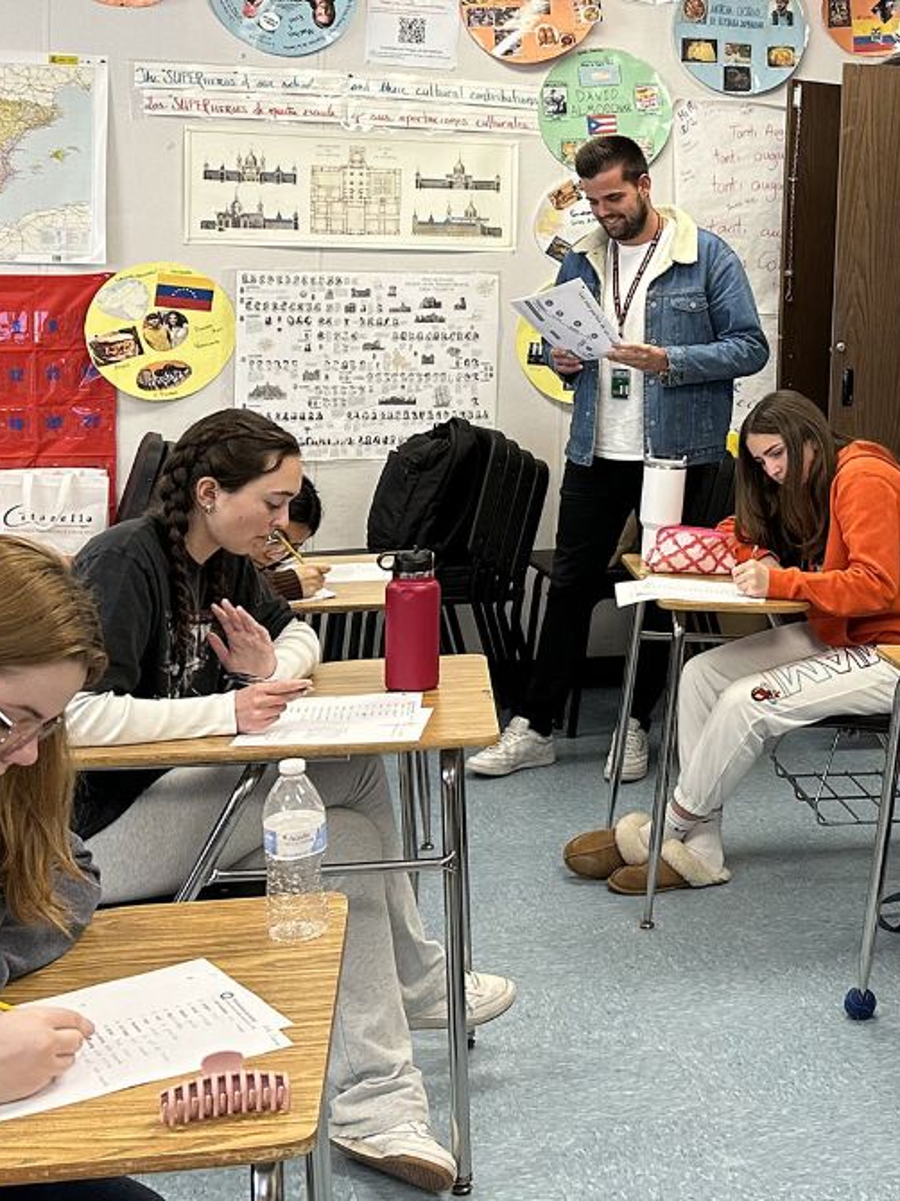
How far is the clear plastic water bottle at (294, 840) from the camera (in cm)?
271.3
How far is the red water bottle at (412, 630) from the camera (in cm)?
325.0
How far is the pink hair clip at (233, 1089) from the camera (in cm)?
164.9
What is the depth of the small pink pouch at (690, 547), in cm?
462.1
